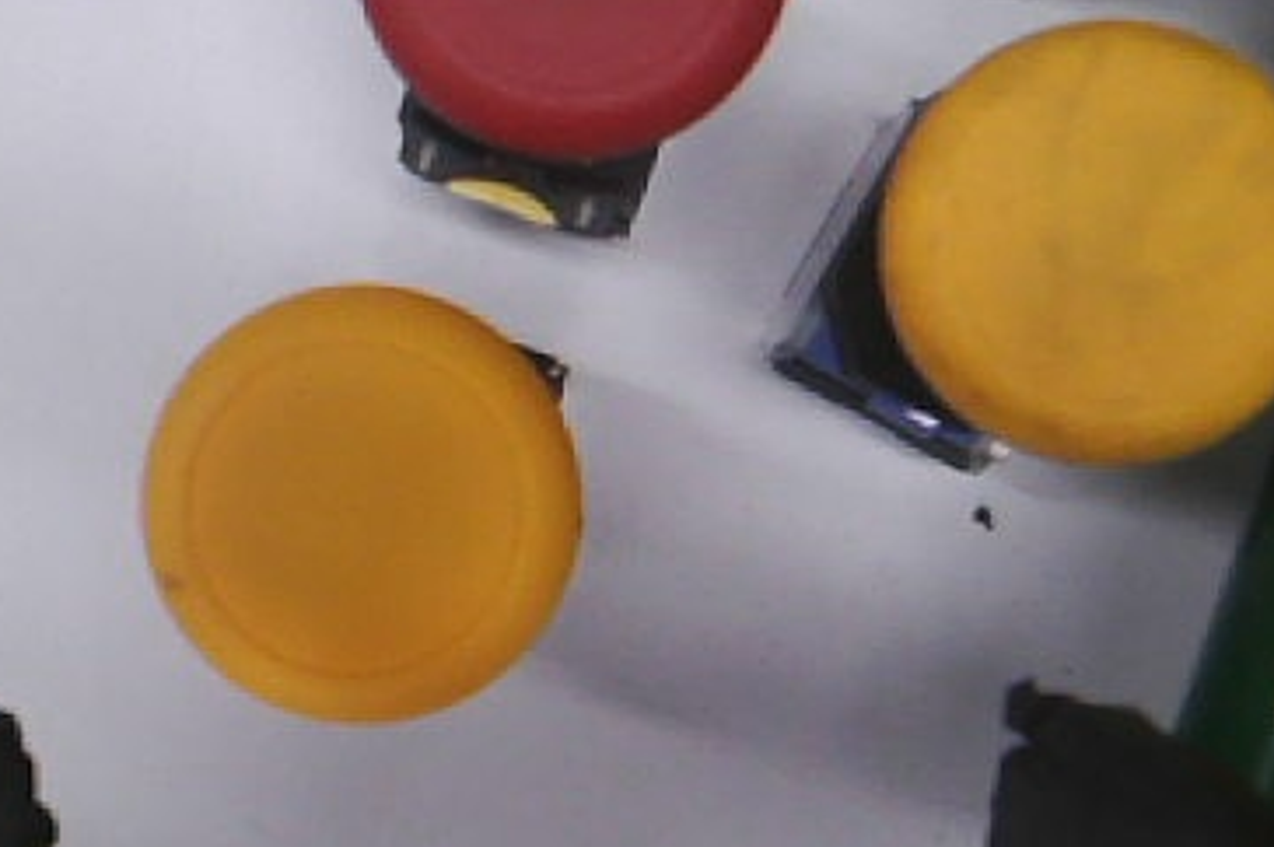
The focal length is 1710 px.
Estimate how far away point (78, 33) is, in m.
0.224
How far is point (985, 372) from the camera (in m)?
0.147
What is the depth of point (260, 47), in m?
0.224
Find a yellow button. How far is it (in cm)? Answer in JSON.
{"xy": [362, 460], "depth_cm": 14.8}
